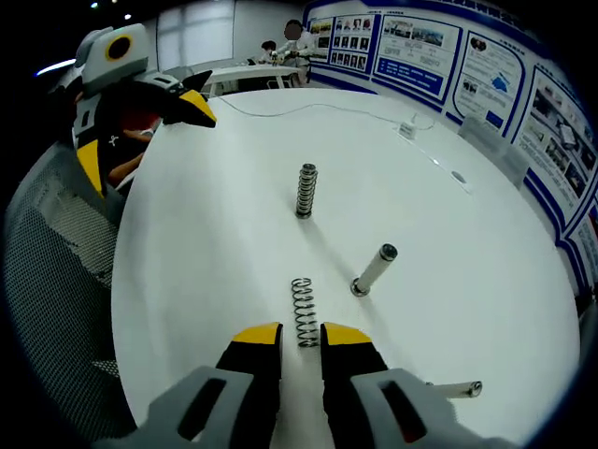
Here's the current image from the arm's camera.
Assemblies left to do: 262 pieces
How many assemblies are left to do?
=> There are 262 pieces left to assemble.
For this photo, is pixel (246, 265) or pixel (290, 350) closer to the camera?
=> pixel (290, 350)
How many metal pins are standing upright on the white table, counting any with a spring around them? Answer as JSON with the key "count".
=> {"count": 2}
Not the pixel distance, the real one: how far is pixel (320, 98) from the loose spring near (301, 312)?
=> 25.5 inches
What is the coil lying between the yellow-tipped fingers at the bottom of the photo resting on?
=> It is resting on the white table.
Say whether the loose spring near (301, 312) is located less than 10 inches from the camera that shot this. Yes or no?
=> yes
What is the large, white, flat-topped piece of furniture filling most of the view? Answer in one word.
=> Table
